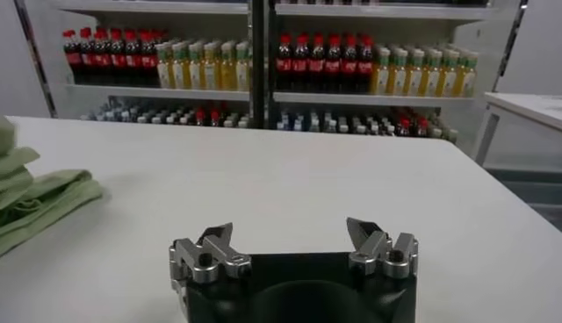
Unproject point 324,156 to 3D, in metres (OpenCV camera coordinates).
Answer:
(0.070, -0.014, 0.511)

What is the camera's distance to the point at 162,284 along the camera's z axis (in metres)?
0.26

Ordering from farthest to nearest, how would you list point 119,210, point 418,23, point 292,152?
point 418,23 > point 292,152 > point 119,210

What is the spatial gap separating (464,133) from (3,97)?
297.8 cm

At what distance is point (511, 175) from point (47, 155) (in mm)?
2636

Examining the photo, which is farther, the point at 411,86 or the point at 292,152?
the point at 411,86

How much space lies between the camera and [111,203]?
368mm

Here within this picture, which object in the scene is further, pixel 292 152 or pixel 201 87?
pixel 201 87

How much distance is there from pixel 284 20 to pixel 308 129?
0.56 metres

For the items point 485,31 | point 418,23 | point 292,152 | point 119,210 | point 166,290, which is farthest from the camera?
point 418,23

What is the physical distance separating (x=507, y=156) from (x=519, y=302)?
228.9cm

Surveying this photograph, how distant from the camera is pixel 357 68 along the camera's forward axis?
4.114ft

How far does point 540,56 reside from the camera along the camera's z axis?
1703 mm

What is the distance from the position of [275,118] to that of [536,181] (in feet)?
6.79

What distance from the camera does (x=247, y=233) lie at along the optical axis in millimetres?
322

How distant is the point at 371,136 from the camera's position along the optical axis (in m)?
0.61

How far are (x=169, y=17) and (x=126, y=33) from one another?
276 millimetres

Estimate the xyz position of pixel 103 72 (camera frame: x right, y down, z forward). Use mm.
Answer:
(-838, -428, 1337)

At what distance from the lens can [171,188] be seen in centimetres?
40.6

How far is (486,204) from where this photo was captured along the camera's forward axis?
384 millimetres

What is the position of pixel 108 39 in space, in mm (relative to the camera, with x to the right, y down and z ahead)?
(-787, -558, 1291)

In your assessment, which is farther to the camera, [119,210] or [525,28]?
[525,28]

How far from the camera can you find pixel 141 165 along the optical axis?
0.47m
